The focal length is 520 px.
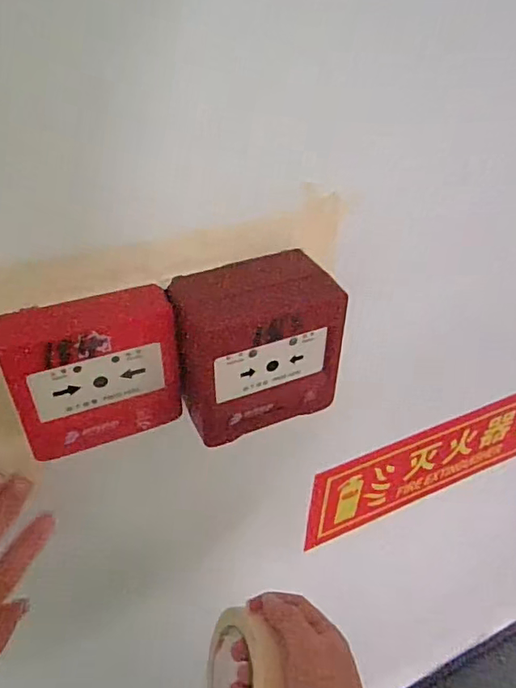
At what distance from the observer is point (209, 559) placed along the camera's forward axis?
1193mm

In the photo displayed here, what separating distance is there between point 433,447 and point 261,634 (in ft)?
0.957

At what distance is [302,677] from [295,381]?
226 mm

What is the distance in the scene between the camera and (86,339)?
262mm

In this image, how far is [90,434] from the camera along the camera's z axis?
0.301 metres

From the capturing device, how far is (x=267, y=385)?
308 millimetres

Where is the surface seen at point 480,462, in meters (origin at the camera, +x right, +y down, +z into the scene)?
(0.289, 0.154, 0.679)

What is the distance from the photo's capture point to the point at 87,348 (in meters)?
0.264

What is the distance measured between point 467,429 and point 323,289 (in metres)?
0.397

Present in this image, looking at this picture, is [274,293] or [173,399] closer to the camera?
[274,293]

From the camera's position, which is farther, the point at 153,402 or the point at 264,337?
the point at 153,402

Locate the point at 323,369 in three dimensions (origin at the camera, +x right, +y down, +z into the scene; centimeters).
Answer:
(4.0, 1.6, 32.1)

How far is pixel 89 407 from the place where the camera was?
0.292m

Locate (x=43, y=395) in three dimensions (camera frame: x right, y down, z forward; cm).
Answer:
(-11.2, 2.7, 27.4)

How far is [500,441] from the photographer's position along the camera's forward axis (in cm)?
66.1

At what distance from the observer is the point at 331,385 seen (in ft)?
1.081

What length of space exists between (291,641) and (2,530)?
225 millimetres

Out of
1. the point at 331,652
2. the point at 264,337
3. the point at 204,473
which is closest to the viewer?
the point at 264,337

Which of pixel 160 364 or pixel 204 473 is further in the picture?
pixel 204 473

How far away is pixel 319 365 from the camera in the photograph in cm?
31.6

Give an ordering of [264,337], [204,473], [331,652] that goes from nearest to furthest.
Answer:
[264,337], [331,652], [204,473]

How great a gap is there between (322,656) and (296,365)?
22.9 centimetres

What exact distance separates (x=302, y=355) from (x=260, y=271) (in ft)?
0.179
